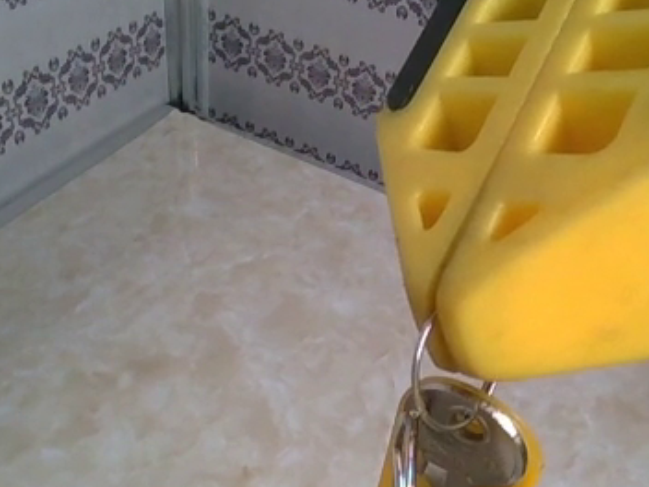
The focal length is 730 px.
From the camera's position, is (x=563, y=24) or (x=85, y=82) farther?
(x=85, y=82)

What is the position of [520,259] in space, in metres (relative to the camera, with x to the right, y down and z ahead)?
(0.023, 0.002, 0.082)

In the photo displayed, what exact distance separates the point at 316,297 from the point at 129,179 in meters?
0.257

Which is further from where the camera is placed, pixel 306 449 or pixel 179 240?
pixel 179 240

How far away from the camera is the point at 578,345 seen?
0.087 m

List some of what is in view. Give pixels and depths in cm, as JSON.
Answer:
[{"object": "keys", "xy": [480, 443], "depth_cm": 9.5}]

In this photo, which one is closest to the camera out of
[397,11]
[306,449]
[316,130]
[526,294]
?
[526,294]

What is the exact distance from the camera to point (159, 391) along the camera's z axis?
592mm

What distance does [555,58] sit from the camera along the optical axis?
0.095m

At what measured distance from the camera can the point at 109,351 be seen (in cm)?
62.0

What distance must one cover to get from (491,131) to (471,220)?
0.014 m

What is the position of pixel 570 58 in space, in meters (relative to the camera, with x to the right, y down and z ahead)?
(0.032, -0.024, 0.093)

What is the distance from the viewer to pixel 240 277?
2.303ft

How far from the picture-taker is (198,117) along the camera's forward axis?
975 mm

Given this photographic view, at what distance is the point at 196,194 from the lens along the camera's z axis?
79.3cm

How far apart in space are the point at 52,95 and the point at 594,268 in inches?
30.99

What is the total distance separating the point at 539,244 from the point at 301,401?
0.533 meters

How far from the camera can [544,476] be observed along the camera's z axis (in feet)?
1.824
